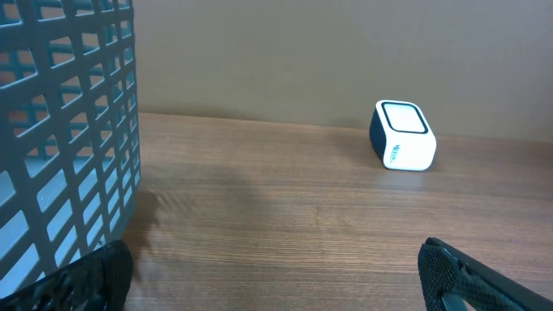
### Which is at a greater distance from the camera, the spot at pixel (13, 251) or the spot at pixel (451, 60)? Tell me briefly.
The spot at pixel (451, 60) is more distant.

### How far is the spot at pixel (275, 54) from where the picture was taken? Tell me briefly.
Looks like 553 millimeters.

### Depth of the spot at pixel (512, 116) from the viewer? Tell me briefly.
635 millimeters from the camera.

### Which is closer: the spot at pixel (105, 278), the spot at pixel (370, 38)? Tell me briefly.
The spot at pixel (105, 278) is the nearer one.

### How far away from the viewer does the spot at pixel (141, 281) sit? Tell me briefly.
I'd say 265 millimeters.

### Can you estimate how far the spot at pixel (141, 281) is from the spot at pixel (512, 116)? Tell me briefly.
Approximately 792 millimeters.

